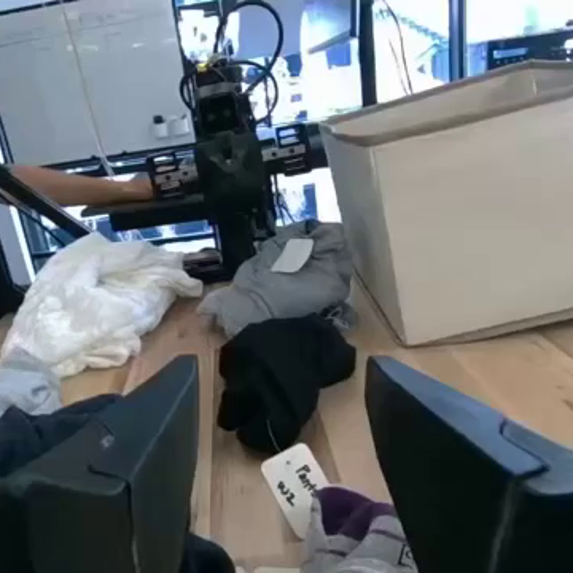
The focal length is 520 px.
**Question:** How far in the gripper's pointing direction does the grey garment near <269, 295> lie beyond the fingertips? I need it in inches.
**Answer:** Around 15.6 inches.

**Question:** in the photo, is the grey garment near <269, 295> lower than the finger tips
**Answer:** No.

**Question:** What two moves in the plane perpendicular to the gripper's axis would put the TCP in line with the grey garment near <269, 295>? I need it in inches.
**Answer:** Right by 0.5 inches, down by 5.4 inches.

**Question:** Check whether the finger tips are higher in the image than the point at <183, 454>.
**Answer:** Yes.

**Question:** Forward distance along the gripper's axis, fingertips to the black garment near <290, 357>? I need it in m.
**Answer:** Around 0.270 metres.

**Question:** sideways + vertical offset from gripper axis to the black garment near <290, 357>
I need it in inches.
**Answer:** Right by 1.0 inches, down by 5.6 inches.

